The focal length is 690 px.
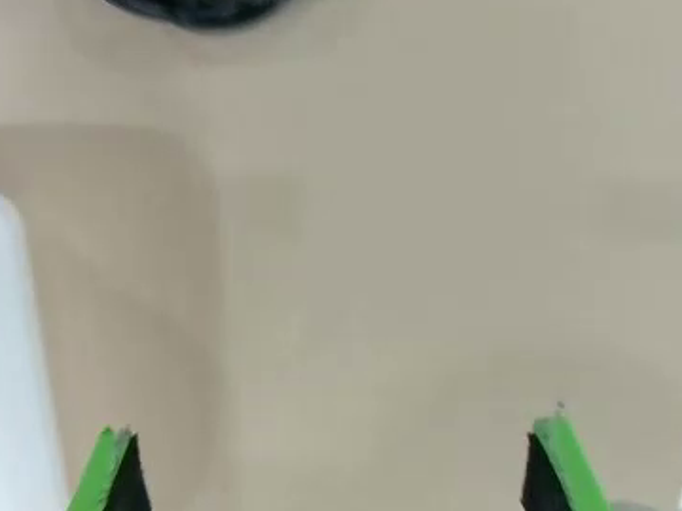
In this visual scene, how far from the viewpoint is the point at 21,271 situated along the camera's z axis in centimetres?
33.3

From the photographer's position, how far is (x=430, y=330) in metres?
0.35

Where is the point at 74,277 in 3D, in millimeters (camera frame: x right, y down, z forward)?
(-144, 12, 352)

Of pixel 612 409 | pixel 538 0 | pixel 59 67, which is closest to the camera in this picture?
pixel 538 0

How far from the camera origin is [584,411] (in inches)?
14.06

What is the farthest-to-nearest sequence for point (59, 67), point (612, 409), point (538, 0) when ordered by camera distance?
point (612, 409) > point (59, 67) > point (538, 0)

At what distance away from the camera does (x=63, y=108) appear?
32.5 centimetres

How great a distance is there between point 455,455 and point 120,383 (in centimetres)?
19.3

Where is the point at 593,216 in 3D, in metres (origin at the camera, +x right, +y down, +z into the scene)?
(0.126, -0.020, 0.327)

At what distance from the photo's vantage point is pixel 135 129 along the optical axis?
0.33 m

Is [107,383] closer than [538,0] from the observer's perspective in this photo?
No

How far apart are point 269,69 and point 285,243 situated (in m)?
0.09

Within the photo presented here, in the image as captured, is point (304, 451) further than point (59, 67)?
Yes

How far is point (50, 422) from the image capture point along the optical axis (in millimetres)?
363

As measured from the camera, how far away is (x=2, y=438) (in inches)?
11.26

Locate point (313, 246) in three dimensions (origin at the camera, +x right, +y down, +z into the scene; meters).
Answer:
(-0.014, -0.004, 0.339)

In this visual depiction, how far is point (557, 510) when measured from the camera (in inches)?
4.67

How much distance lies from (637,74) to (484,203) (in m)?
0.10

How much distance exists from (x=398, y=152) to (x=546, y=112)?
0.243ft

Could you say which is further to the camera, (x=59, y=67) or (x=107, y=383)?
(x=107, y=383)

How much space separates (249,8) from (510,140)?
137 millimetres

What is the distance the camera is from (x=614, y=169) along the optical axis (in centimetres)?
31.9

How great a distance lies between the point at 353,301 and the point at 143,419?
0.464 feet
